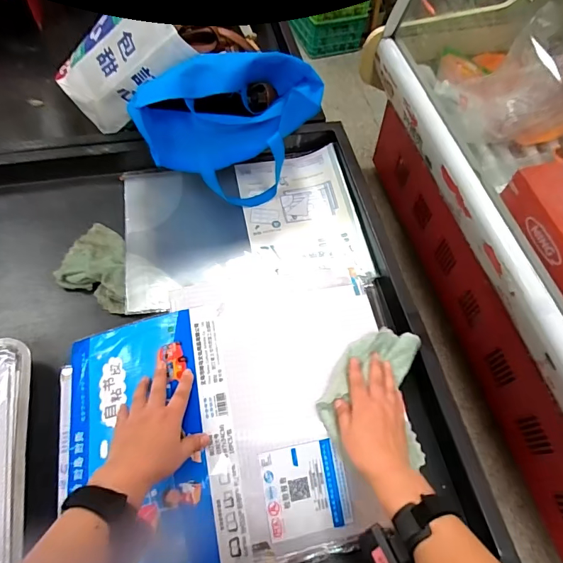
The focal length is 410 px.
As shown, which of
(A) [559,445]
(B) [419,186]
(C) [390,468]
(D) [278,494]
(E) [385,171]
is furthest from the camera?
(E) [385,171]

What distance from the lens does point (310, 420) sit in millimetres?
555

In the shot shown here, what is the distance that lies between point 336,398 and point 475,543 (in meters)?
0.220

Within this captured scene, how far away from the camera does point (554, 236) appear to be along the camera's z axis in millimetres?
924

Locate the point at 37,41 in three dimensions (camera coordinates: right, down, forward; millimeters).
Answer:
(-541, -532, 909)

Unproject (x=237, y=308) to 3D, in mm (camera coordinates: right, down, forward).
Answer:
(-67, 40, 621)

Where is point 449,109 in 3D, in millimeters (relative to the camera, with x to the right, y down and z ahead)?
(451, -461, 1099)

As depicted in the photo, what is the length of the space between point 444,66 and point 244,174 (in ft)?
2.738

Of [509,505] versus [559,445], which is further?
[509,505]

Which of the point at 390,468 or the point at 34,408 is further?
the point at 34,408

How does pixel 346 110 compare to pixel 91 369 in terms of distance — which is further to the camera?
pixel 346 110

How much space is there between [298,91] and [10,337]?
0.571m

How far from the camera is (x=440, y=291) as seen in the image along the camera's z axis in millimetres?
1422

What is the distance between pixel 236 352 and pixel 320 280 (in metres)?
0.187

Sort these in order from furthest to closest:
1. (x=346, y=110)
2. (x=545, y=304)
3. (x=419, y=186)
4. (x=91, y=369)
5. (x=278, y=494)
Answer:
(x=346, y=110) > (x=419, y=186) > (x=545, y=304) > (x=91, y=369) > (x=278, y=494)

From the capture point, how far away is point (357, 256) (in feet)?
2.415

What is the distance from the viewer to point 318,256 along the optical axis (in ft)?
2.441

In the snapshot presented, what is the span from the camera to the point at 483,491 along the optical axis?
1.769ft

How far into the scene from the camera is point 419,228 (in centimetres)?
145.8

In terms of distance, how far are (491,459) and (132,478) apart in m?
1.237

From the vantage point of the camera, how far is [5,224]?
68.2cm

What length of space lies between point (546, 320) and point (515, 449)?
0.555 meters

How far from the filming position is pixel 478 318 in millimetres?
1286
